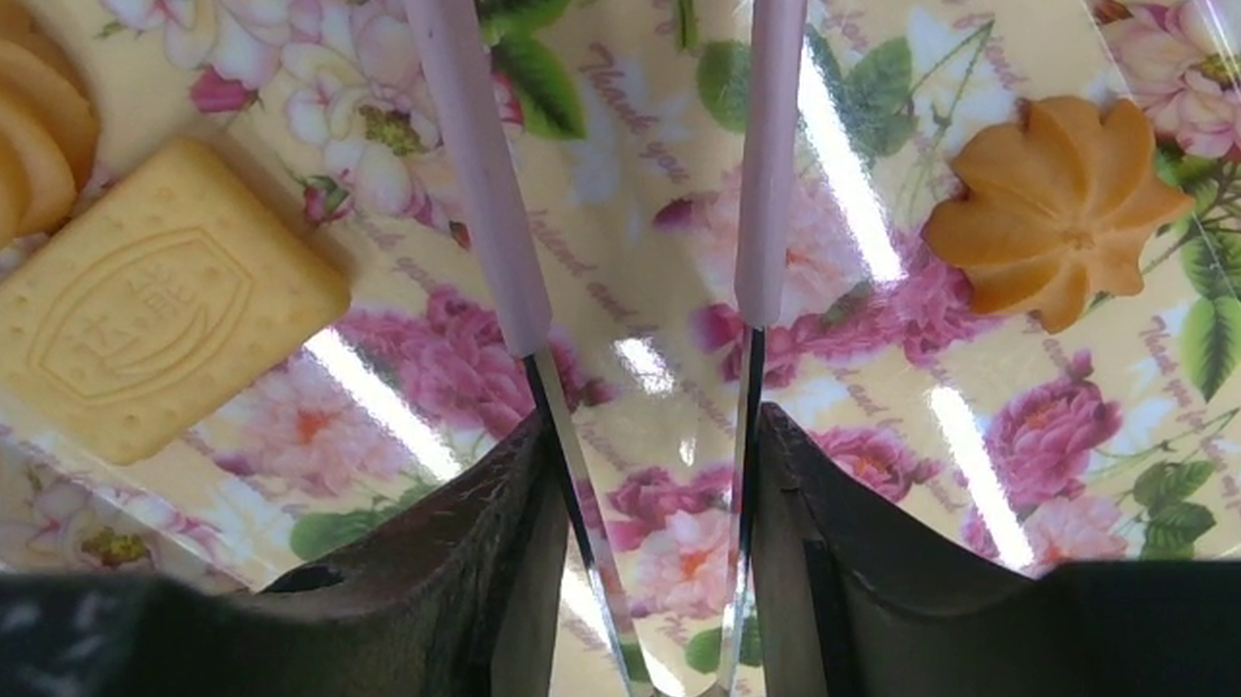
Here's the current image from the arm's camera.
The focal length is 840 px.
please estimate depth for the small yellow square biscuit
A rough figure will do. I'd say 0.13 metres.
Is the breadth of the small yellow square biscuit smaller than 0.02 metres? no
